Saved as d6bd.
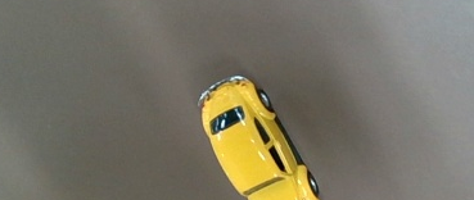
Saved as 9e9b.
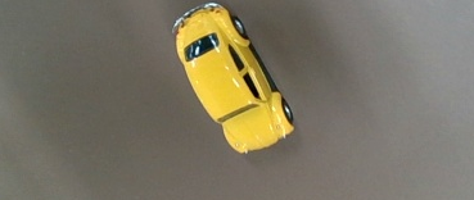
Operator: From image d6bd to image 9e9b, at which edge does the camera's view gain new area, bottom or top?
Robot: Bottom
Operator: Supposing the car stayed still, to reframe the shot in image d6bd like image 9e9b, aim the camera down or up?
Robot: Down
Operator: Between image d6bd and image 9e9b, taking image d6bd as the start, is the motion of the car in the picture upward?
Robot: Yes
